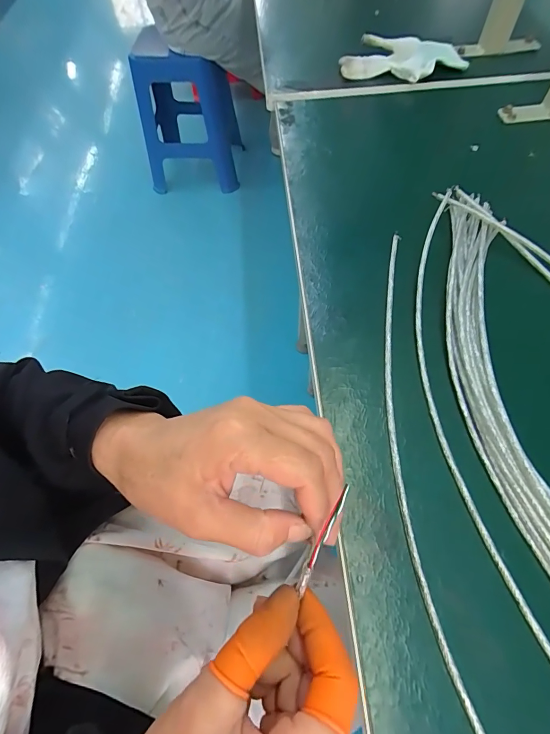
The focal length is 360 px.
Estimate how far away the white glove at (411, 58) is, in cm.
50.8
